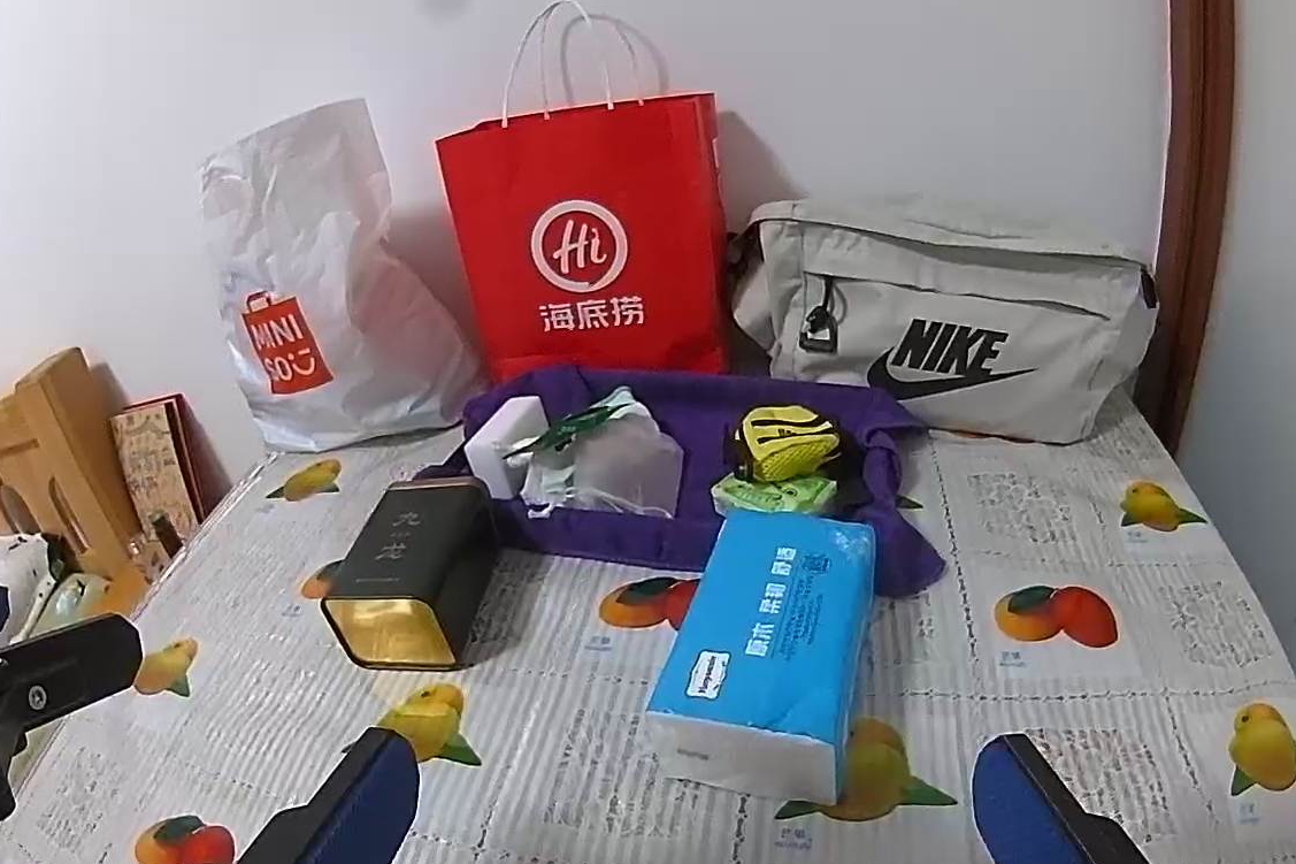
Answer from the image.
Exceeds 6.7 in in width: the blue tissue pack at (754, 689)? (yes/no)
No.

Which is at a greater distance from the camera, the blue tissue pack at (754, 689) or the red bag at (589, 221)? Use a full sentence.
In terms of distance to the camera, between the blue tissue pack at (754, 689) and the red bag at (589, 221) the larger belongs to the red bag.

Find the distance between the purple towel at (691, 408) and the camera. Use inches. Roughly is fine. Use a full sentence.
The distance from the camera to the purple towel at (691, 408) is 24 in.

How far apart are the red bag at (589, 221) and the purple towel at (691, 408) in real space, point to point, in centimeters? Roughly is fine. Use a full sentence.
The vector from the red bag at (589, 221) to the purple towel at (691, 408) has a length of 19 cm.

